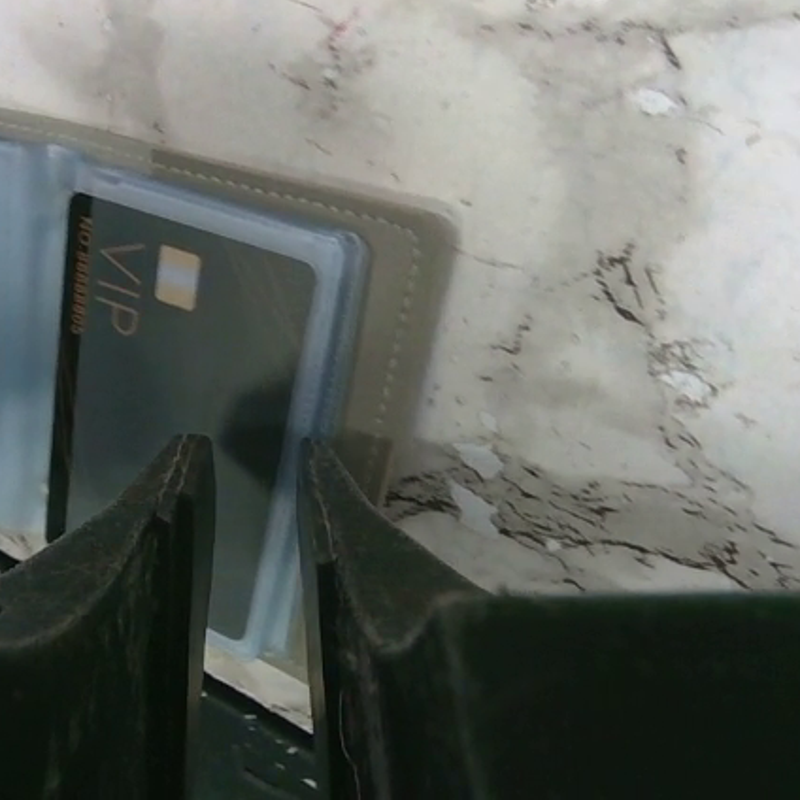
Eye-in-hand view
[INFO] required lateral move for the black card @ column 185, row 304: left
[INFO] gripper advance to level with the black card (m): 0.026
